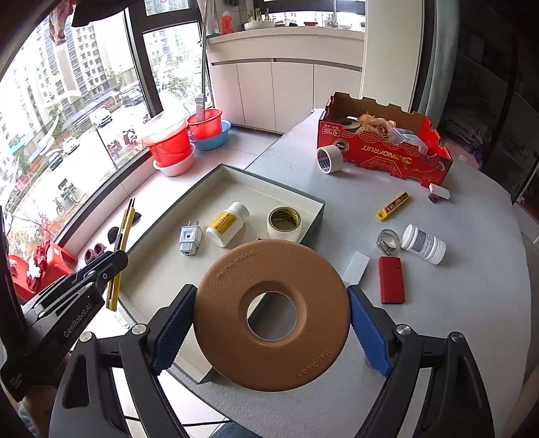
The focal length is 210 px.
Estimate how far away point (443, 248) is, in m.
0.228
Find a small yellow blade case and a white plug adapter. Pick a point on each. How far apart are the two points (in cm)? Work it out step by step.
Small yellow blade case: at (393, 205), depth: about 31.9 cm
White plug adapter: at (189, 239), depth: about 28.3 cm
Difference in the image plane: about 33.6 cm
Depth difference = 31.9 - 28.3 = 3.6 cm
Distance = sqrt(difference in the image plane^2 + depth difference^2) = sqrt(33.6^2 + 3.6^2) = 33.8 cm
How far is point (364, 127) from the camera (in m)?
0.378
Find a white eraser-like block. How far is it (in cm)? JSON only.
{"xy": [356, 269], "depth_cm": 25.5}
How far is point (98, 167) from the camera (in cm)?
102.9
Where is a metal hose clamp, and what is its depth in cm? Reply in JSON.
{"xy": [387, 241], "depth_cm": 28.6}
